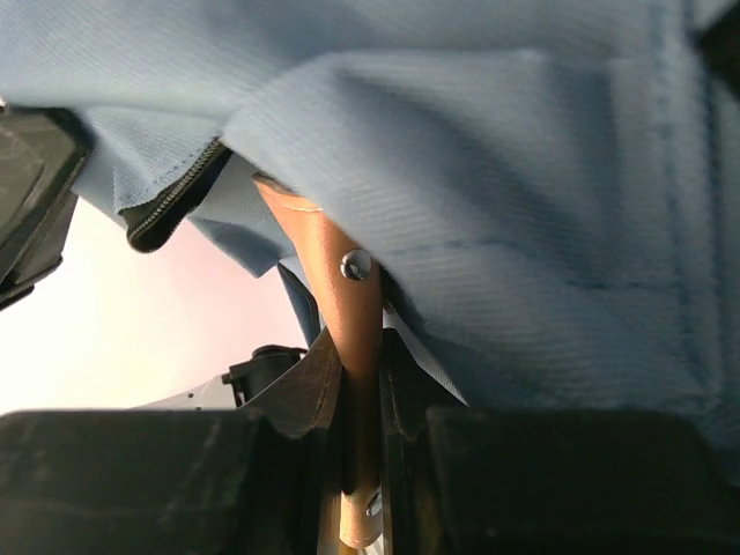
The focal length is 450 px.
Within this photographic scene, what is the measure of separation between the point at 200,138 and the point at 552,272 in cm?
8.4

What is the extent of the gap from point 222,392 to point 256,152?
418mm

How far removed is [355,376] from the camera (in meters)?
0.110

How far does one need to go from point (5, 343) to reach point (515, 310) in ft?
2.696

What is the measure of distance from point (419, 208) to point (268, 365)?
16.52 inches

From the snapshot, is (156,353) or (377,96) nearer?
(377,96)

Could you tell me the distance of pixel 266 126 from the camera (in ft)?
0.290

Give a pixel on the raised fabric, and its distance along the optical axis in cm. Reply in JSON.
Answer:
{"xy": [522, 174], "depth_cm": 9.1}

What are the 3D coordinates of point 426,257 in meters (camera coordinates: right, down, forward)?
(0.011, -0.004, 0.095)

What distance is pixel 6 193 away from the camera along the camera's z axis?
0.432 ft

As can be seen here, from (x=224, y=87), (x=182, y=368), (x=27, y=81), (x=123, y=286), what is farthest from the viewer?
(x=182, y=368)

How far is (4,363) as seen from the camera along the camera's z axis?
68.0 cm

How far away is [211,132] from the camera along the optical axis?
0.335 feet

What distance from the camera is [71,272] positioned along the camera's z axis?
26.09 inches

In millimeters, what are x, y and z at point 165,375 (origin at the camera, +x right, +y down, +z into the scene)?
(-355, 169, 777)

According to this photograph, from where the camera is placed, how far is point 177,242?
701mm

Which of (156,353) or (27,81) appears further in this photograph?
(156,353)

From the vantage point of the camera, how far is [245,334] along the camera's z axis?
0.803 meters
